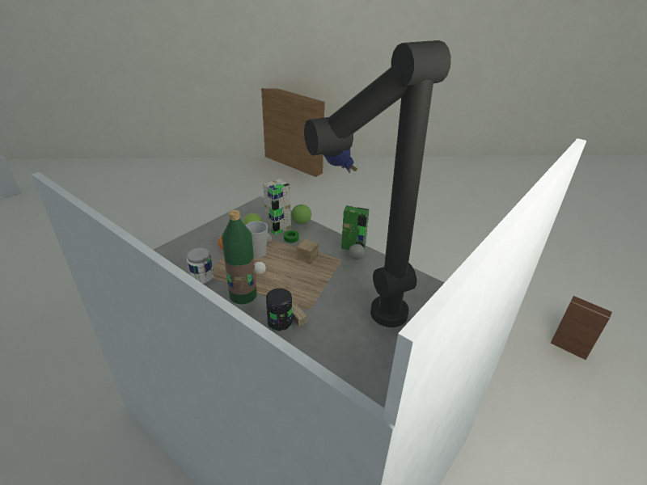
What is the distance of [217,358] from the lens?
2.920 feet

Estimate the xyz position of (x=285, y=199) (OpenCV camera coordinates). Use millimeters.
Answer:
(-145, -164, 1626)

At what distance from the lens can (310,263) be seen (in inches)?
60.36

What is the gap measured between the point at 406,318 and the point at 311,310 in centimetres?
29.1

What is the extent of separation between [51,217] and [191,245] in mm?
477

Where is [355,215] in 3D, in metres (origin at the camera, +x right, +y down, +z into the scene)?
(0.113, -0.096, 1.518)

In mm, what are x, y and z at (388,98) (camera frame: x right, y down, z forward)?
(146, -323, 961)

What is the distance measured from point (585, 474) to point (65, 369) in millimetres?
2218

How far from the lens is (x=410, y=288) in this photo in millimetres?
1245

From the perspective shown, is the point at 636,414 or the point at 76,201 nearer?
the point at 76,201

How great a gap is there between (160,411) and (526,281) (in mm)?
1215

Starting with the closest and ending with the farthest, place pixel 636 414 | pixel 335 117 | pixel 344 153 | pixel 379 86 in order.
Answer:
pixel 379 86, pixel 335 117, pixel 344 153, pixel 636 414

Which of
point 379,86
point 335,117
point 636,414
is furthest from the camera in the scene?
point 636,414

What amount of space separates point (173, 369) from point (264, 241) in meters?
0.551

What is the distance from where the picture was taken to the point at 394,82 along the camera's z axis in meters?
0.938

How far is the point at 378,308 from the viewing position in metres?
1.310

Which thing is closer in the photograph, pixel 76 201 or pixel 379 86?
pixel 379 86

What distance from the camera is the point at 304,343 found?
123.3 centimetres

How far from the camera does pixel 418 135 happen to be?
38.95 inches

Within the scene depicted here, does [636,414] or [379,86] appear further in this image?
[636,414]

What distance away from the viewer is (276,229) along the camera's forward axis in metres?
1.672

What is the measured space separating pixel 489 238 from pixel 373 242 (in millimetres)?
2181

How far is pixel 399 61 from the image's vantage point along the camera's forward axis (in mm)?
925
